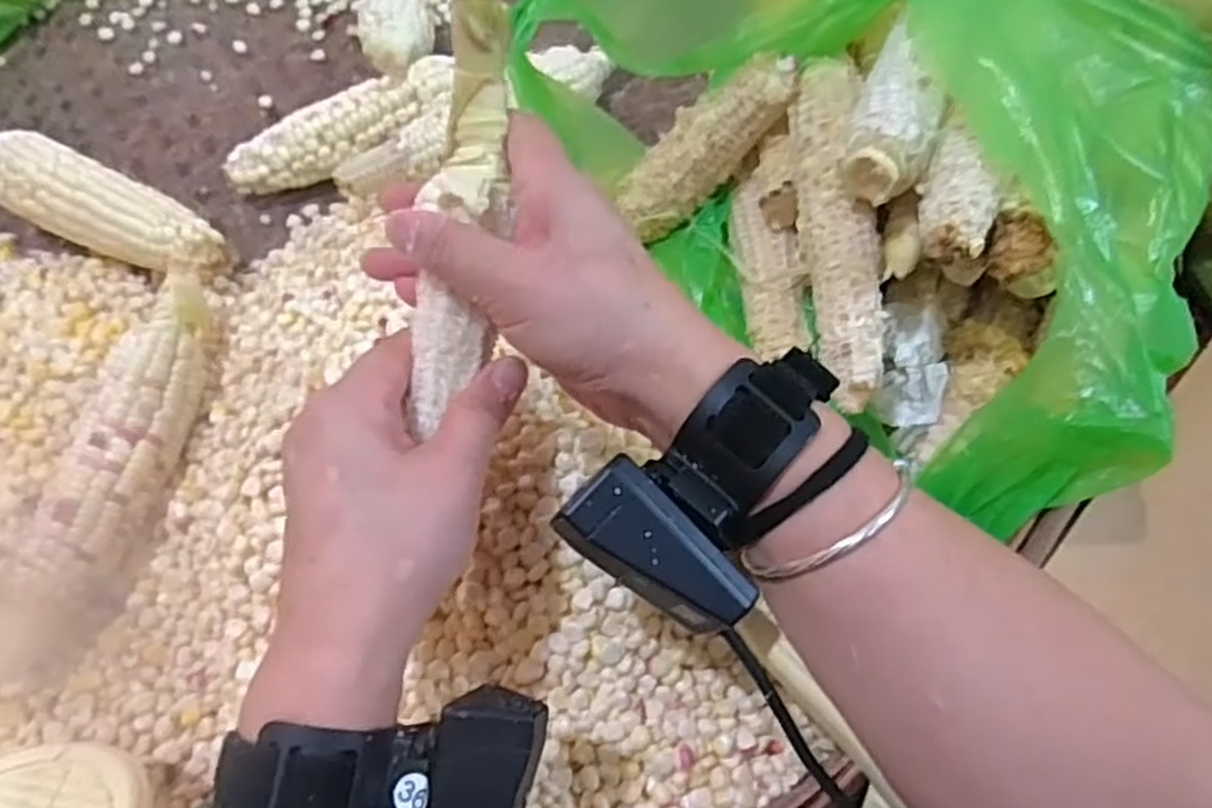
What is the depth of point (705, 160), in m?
0.40
